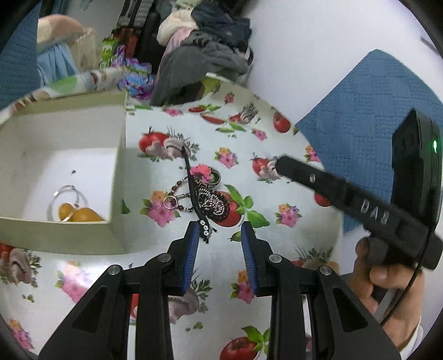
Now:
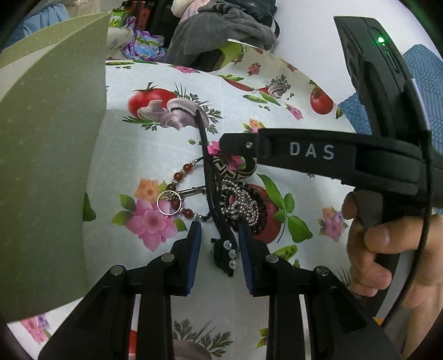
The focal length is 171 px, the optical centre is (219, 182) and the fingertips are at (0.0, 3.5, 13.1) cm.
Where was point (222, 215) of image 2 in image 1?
[200, 209]
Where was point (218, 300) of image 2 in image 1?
[201, 257]
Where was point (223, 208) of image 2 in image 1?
[200, 204]
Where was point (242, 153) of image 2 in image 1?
[211, 172]
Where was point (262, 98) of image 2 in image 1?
[230, 128]
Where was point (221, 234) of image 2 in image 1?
[200, 218]
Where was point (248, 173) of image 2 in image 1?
[214, 184]
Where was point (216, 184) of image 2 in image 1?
[196, 191]
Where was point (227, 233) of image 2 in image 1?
[202, 217]
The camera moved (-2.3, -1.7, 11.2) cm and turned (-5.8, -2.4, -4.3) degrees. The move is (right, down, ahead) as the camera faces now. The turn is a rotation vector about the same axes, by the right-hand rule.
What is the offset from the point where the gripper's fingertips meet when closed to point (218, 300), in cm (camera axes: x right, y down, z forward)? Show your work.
In image 1: (201, 257)
Lens distortion: too large to triangulate
Depth by eye ≈ 11.4 cm
Right of the camera ≈ -0.1 cm
Down from the camera ≈ 9.5 cm
Offset = (right, down, depth) - fingertips = (-0.1, 9.5, 11.4) - (0.0, 3.5, 13.1) = (-0.1, 6.0, -1.7) cm
Would closing now pinch that exact spot? no
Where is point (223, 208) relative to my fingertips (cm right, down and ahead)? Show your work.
In image 1: (200, 204)
Lens distortion: small
Without the rotation = (200, 204) rotated by (5.8, 2.4, 4.3) degrees = (206, 185)
Disparity in y = 185 - 208 = -23 px
Pixels from centre = 185 - 182 = 3 px
Depth = (focal length * move down - pixels from centre * move ahead) / disparity = (171 * (-1.7) - 3 * 11.2) / (-23) = (-290.7 - 33.6) / (-23) = -324.3 / (-23) = 14.1 cm
Right of the camera = (x - centre x) * depth / focal length = (223 - 219) * 14.1 / 171 = 0.3 cm
Down from the camera = (y - centre y) * depth / focal length = (208 - 182) * 14.1 / 171 = 2.1 cm
Offset = (right, down, depth) - fingertips = (0.3, 2.1, 14.1) - (0.0, 3.5, 13.1) = (0.3, -1.4, 1.0) cm
Would closing now pinch that exact spot? maybe
